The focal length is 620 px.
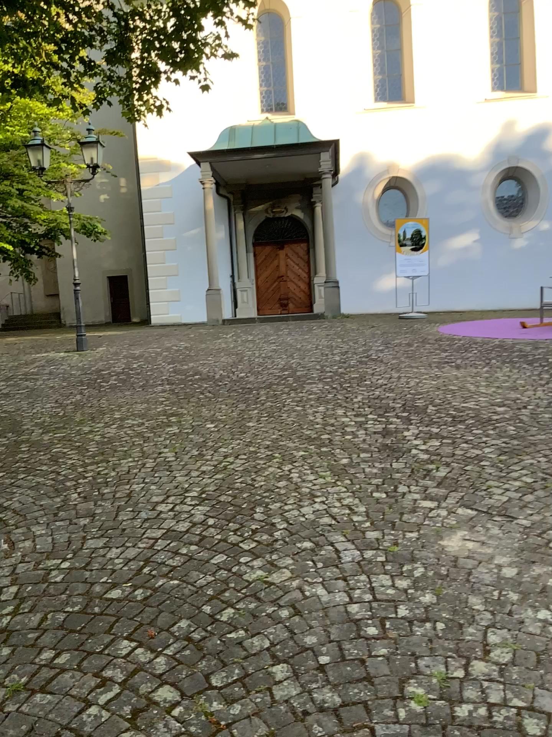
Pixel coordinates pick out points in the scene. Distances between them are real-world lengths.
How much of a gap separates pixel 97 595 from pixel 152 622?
0.33 meters

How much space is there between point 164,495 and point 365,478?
1.16 metres

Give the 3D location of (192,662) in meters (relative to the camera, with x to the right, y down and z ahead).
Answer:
(-0.26, 0.97, 1.98)

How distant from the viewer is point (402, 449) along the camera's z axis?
13.3 feet

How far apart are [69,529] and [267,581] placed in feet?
3.84

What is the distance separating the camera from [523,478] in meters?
3.42

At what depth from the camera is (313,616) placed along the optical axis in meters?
2.19

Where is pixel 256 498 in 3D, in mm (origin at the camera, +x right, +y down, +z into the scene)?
(-103, 751, 3361)

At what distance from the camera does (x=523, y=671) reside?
1858 millimetres

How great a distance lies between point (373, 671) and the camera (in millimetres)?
1879

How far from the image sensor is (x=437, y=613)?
85.4 inches

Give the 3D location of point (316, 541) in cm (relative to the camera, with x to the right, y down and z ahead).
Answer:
(19, 82, 279)

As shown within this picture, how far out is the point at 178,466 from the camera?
3.98 m

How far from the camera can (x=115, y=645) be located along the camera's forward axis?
211 centimetres

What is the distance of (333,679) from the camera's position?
1.86 m

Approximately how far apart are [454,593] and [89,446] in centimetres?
306

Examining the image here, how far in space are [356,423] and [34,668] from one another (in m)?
3.10
